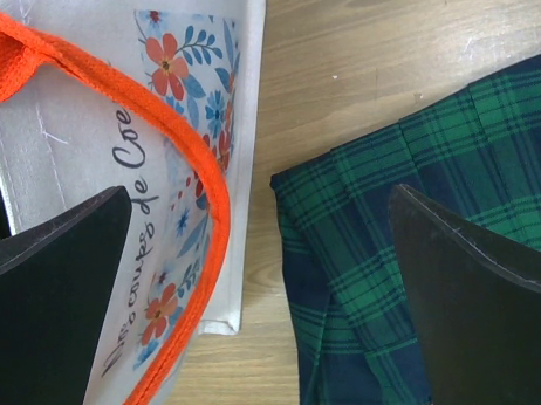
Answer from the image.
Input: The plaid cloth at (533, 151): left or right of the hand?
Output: Right, judging by the image.
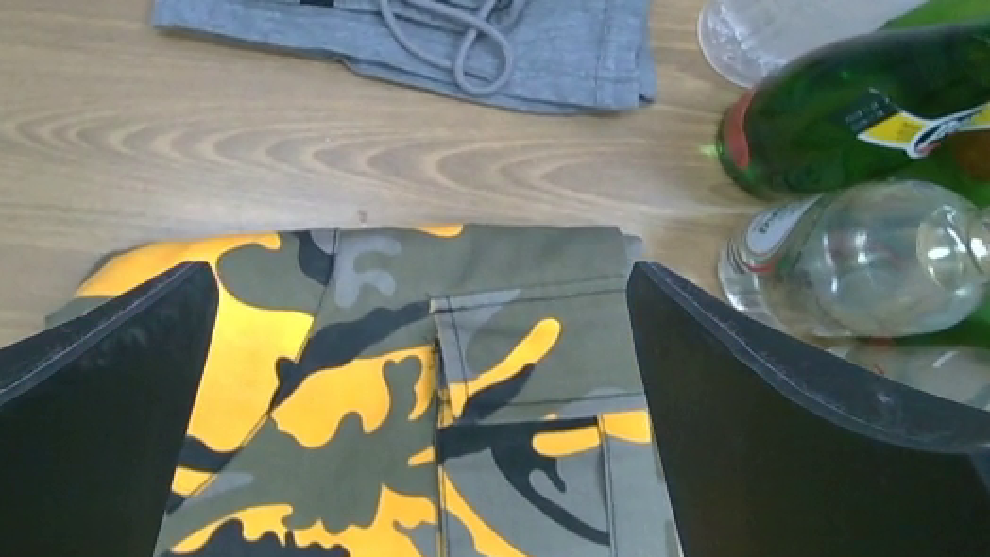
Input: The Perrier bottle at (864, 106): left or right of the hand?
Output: Right, judging by the image.
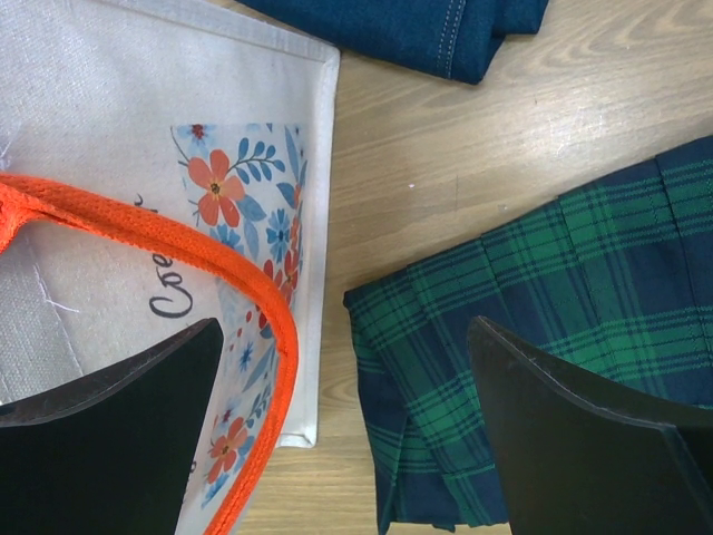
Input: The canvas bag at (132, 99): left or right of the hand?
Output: Left, judging by the image.
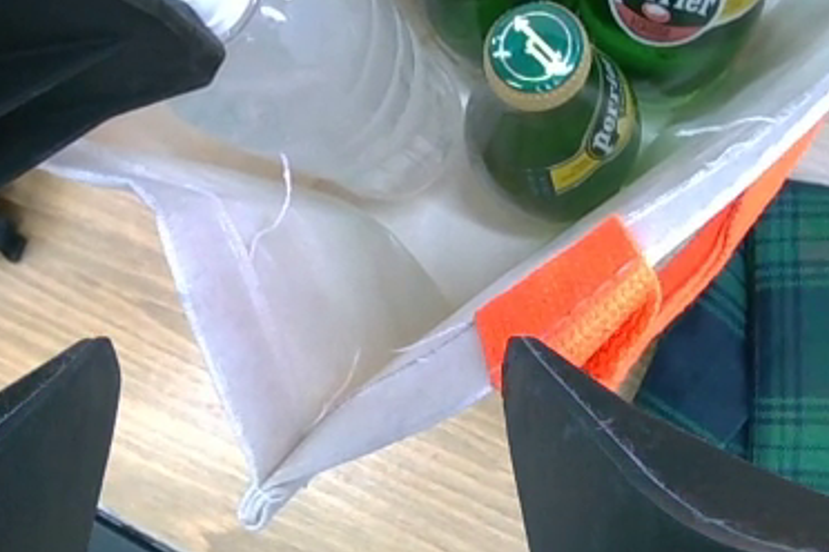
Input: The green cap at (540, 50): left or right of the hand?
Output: Right, judging by the image.
